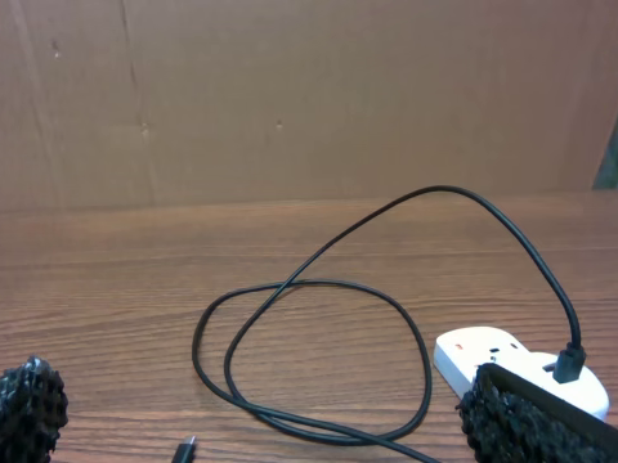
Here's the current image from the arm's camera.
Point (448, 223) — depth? 57.8cm
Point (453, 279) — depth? 46.1cm
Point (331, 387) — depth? 32.6cm
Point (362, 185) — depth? 64.6cm
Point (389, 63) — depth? 57.2cm
